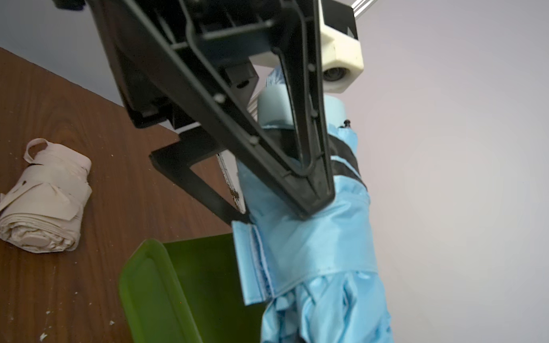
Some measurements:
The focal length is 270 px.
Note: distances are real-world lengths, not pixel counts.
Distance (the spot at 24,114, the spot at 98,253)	26.9cm
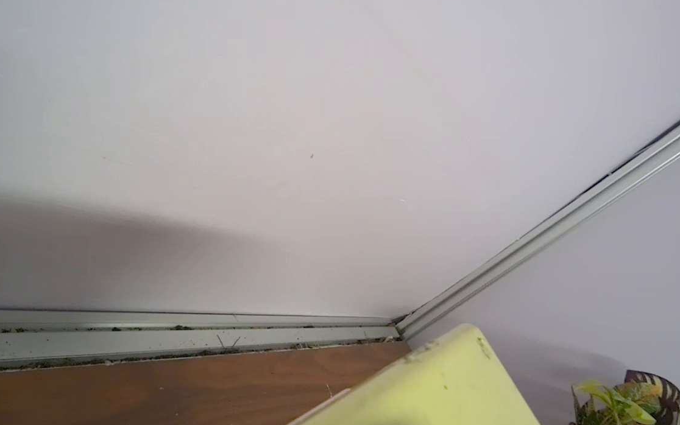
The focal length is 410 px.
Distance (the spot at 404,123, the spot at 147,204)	19.7cm
